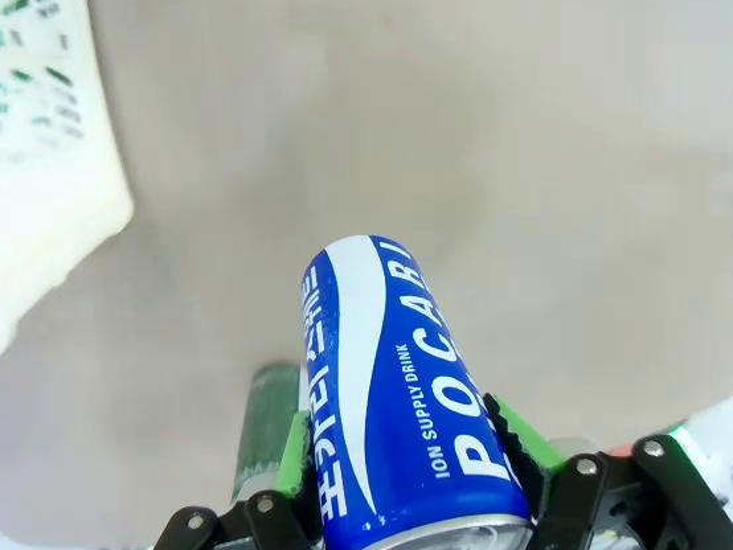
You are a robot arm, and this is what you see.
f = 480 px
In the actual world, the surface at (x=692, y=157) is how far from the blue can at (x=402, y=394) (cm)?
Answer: Roughly 34.1 centimetres.
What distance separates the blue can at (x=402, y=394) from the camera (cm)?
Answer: Roughly 11.5 centimetres.
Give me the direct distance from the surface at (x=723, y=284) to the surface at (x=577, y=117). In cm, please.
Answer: Roughly 23.7 centimetres.
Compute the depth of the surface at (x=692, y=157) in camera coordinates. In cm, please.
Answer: Roughly 31.2 centimetres.
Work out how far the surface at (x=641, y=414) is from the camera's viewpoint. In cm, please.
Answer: Roughly 41.6 centimetres.
